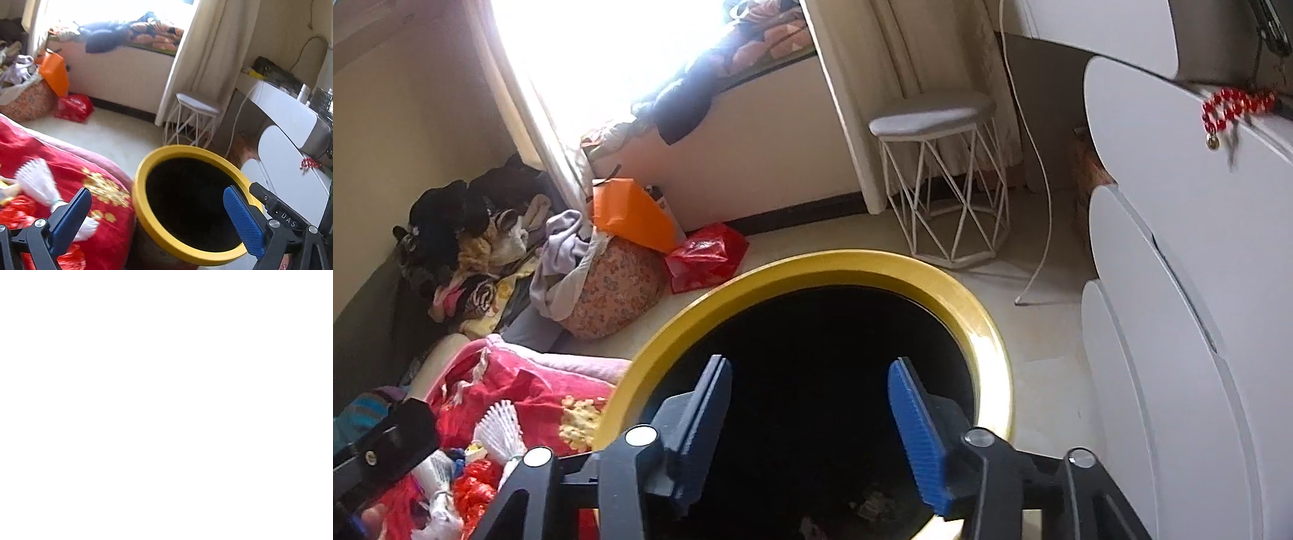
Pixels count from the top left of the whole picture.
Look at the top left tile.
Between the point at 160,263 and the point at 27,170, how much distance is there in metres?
0.318

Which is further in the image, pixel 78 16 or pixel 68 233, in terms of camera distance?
pixel 78 16

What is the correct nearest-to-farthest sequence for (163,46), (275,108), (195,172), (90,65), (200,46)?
(195,172) → (275,108) → (200,46) → (163,46) → (90,65)

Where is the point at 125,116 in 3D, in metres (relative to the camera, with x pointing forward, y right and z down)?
(1.516, -0.387, -0.180)

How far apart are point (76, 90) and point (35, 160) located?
4.951 ft

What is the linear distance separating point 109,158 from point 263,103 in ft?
3.234

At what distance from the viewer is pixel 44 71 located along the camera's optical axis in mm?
966

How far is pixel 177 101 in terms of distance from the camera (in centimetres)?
114.0

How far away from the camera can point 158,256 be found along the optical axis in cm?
25.2

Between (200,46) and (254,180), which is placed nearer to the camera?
(254,180)

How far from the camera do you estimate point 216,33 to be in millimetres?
999

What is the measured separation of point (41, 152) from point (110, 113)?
4.279 feet

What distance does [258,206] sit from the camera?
0.277 m

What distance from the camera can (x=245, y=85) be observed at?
99.7 cm

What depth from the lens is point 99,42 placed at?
1.133m

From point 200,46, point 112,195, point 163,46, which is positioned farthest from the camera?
point 163,46

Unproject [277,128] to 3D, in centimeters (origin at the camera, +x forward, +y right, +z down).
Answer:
(57.9, 47.7, -3.7)

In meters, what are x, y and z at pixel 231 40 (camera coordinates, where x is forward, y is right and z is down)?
(1.004, 0.493, -0.714)

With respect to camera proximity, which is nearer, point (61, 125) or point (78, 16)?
point (61, 125)

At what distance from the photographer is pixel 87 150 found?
0.318m

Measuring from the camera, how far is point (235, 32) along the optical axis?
3.162ft

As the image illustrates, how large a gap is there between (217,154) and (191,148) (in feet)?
3.547

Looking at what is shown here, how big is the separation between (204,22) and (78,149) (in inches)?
44.32
